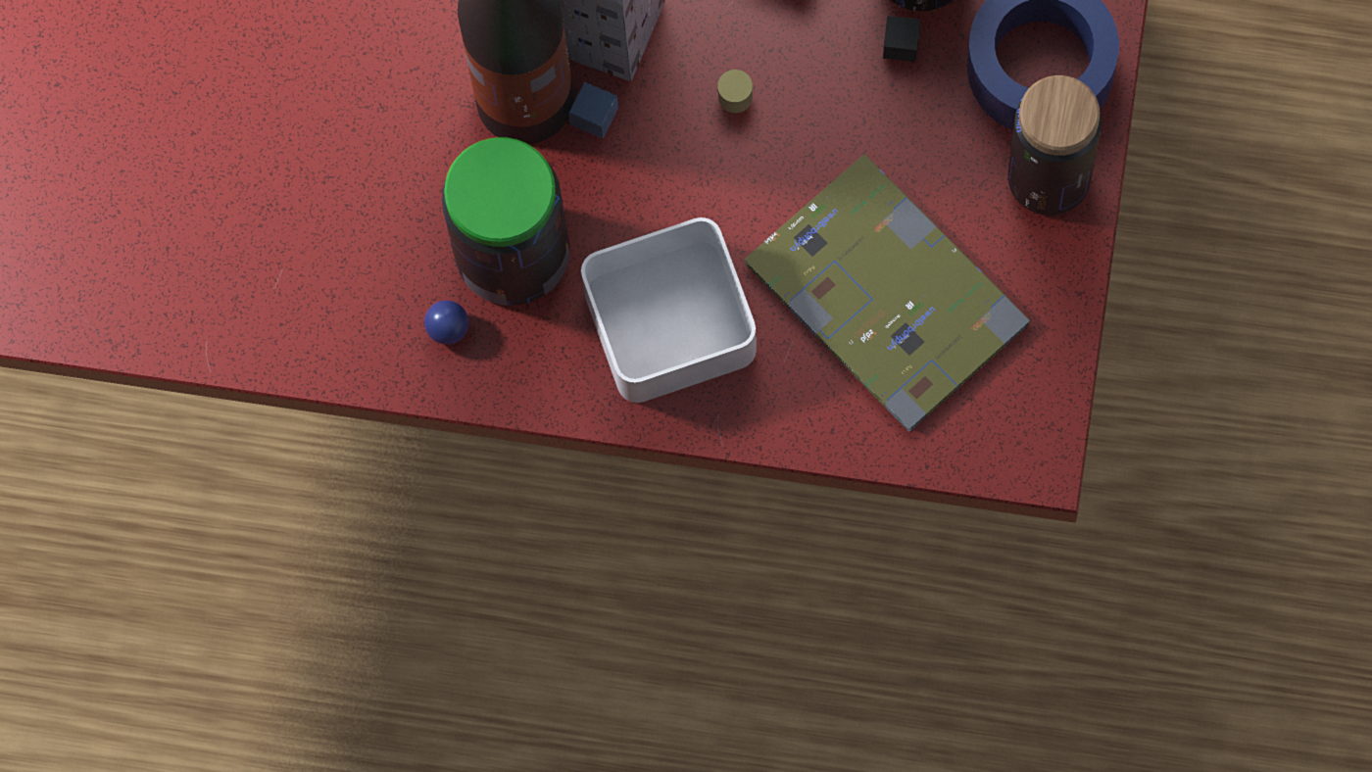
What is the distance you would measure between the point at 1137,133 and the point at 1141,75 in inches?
2.34

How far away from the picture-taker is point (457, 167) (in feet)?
10.33

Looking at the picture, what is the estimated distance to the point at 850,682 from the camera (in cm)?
395.8

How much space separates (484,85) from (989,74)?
38.7cm

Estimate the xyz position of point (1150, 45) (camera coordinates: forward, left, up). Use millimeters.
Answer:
(4133, -448, 329)

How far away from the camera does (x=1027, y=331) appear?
3255 mm

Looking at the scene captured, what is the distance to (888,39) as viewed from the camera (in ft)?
10.82

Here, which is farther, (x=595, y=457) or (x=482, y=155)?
(x=595, y=457)

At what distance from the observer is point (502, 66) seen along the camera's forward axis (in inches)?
124.02

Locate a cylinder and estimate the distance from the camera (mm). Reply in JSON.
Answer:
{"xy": [735, 91], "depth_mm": 3292}

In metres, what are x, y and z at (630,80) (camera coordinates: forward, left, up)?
(3.320, 0.043, 0.237)

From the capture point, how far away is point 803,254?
326.8 cm

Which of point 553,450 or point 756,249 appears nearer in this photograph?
point 756,249

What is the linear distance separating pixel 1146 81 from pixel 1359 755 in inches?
26.98

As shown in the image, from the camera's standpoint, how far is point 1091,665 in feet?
12.98

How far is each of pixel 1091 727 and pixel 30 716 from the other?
982 mm

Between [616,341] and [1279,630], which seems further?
[1279,630]

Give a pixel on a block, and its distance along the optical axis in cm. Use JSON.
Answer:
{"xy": [901, 38], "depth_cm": 329.9}

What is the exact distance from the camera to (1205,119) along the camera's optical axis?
13.482ft
